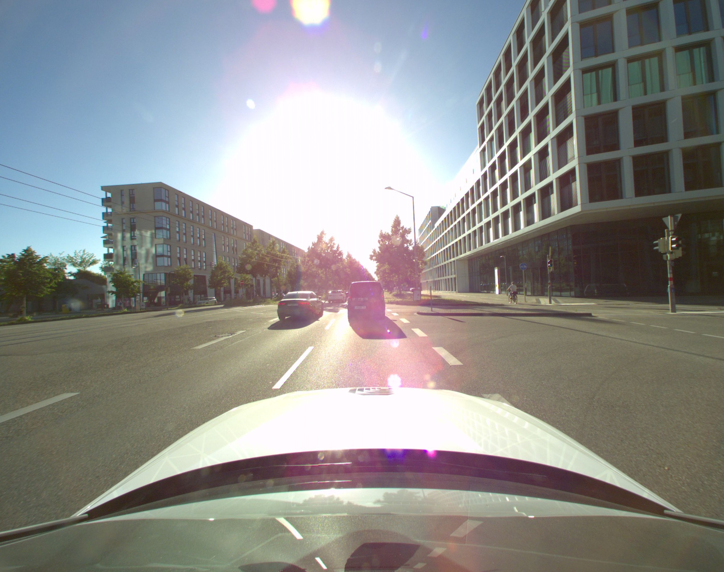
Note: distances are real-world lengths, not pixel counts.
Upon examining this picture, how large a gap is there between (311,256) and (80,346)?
3202cm

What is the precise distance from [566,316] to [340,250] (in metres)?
32.7

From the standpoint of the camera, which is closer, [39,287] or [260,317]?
[260,317]

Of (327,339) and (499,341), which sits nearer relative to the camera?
(499,341)

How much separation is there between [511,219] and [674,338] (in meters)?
26.2

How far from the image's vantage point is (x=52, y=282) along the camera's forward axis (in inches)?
986

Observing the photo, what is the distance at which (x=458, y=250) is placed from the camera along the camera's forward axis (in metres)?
53.0

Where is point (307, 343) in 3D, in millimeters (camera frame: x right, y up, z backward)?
(-1611, -1594, -7351)

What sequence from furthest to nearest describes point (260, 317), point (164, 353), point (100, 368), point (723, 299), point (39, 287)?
1. point (39, 287)
2. point (723, 299)
3. point (260, 317)
4. point (164, 353)
5. point (100, 368)

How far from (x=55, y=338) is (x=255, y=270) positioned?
31874 mm

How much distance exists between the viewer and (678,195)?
18.0 m

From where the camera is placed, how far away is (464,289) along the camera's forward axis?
53608 millimetres

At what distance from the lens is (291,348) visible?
22.5 feet

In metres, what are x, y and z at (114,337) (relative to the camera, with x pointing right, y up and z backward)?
(-8.94, -1.86, -9.57)

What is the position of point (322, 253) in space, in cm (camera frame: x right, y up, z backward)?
(-672, 460, -4084)

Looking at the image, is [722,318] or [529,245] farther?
[529,245]

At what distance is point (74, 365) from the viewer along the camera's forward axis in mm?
5969

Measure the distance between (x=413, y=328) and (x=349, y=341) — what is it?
286 centimetres

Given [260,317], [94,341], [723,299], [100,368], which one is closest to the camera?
[100,368]

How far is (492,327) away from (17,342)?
15850 millimetres

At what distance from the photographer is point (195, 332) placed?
34.1ft

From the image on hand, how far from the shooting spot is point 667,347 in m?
6.16

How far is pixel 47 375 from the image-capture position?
17.4ft
